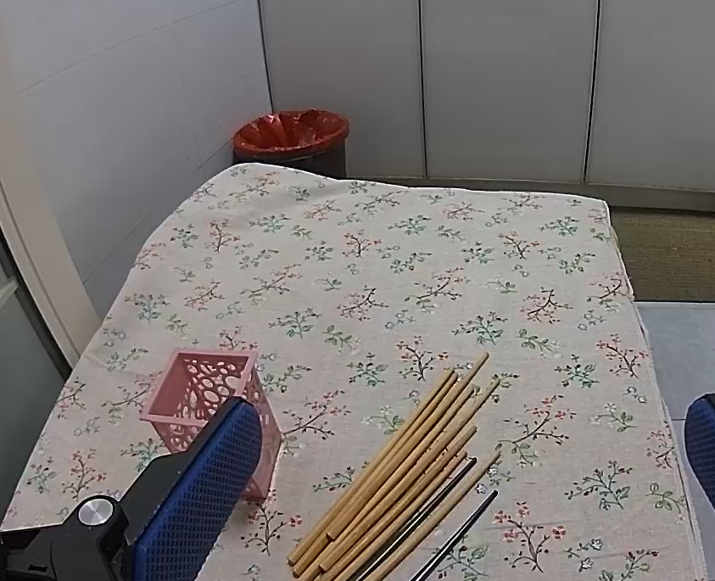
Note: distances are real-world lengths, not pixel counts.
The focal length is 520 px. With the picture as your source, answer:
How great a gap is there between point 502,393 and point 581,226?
30.3 centimetres

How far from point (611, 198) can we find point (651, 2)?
0.519m

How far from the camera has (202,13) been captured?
94.0 centimetres

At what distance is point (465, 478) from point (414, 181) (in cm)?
103.4

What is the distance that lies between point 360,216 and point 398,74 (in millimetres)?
602

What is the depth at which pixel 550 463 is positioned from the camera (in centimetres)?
39.0

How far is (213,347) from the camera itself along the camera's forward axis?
56.5 cm

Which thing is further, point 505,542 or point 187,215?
point 187,215

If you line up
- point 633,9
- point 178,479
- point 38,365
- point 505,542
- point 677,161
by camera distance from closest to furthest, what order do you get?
point 178,479 → point 505,542 → point 38,365 → point 633,9 → point 677,161

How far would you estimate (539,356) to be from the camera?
48.8 cm

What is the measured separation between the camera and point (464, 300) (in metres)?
0.569

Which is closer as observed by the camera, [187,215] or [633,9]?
[187,215]

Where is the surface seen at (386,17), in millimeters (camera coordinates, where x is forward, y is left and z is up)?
(1088, -42, 623)

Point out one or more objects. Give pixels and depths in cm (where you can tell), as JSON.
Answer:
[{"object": "red-lined bin", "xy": [292, 136]}, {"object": "flowered tablecloth", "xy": [392, 264], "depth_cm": 63.7}, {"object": "mat", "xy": [689, 255], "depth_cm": 105.3}, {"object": "pink perforated holder", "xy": [214, 393]}]

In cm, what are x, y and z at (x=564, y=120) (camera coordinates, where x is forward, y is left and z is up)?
(112.4, -48.0, 40.5)

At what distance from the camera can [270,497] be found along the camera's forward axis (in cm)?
41.2

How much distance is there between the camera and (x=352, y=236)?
69.6cm

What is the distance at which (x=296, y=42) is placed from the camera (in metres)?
1.182
